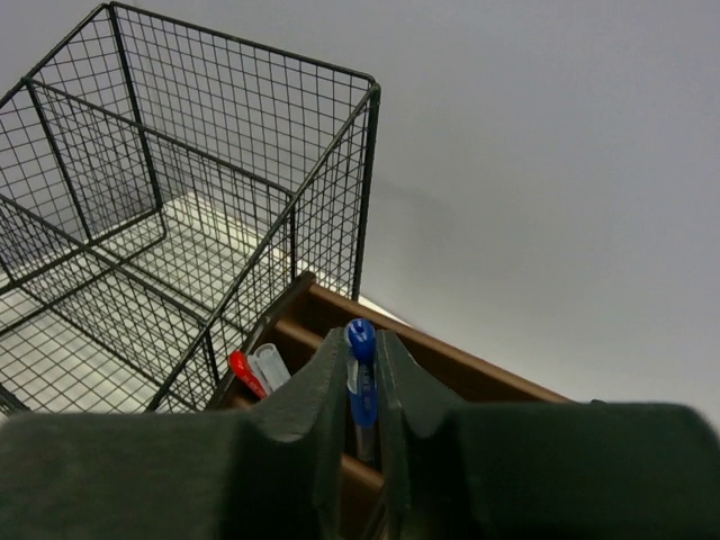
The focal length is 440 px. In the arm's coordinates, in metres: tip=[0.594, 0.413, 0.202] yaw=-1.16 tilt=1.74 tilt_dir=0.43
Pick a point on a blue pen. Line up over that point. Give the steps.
Blue pen: pixel (361, 383)
Where the gripper would land: (359, 342)
Offset right in the picture: about 0.001 m
Offset up in the picture: about -0.015 m
Picture right, in the arm's axes = (cos(yaw), sin(yaw)) = (cos(-1.16), sin(-1.16)) = (0.399, -0.917)
Picture up, in the arm's axes = (-sin(yaw), cos(yaw)) = (0.917, 0.399)
Move = offset right * picture right + offset up * picture up = 0.001 * (0.399, -0.917) + (-0.015) * (0.917, 0.399) = (-0.013, -0.007) m
Goal = tip + move = (0.594, 0.413) + (-0.013, -0.007) = (0.581, 0.406) m
Length of the move = sqrt((-0.013)^2 + (-0.007)^2) = 0.015 m
Lined up to begin with (within 0.02 m)? 0.015 < 0.02, so yes
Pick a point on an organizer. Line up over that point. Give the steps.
Organizer: pixel (450, 360)
Where the gripper would land: (359, 342)
Offset right in the picture: about 0.057 m
Offset up in the picture: about 0.059 m (as if seen from straight overhead; perspective puts the point's pixel below the landing spot)
Picture right, in the arm's axes = (cos(yaw), sin(yaw)) = (cos(-1.16), sin(-1.16)) = (0.399, -0.917)
Picture up, in the arm's axes = (-sin(yaw), cos(yaw)) = (0.917, 0.399)
Move = offset right * picture right + offset up * picture up = 0.057 * (0.399, -0.917) + 0.059 * (0.917, 0.399) = (0.077, -0.029) m
Goal = tip + move = (0.594, 0.413) + (0.077, -0.029) = (0.671, 0.384) m
Length of the move = sqrt(0.077^2 + (-0.029)^2) = 0.082 m
Lined up to begin with (within 0.02 m)? 0.082 >= 0.02, so no
